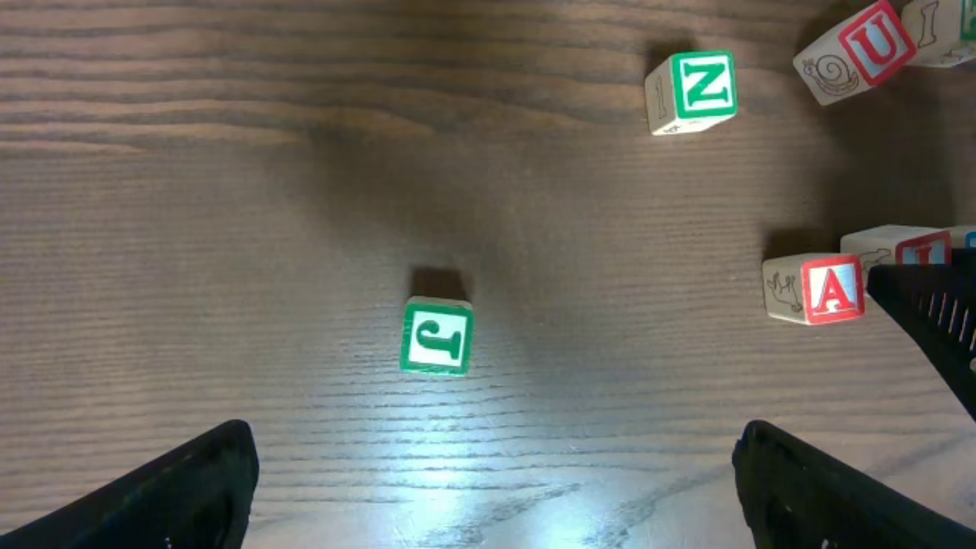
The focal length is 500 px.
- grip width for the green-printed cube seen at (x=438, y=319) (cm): 3.0
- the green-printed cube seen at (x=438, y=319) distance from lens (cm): 21.2
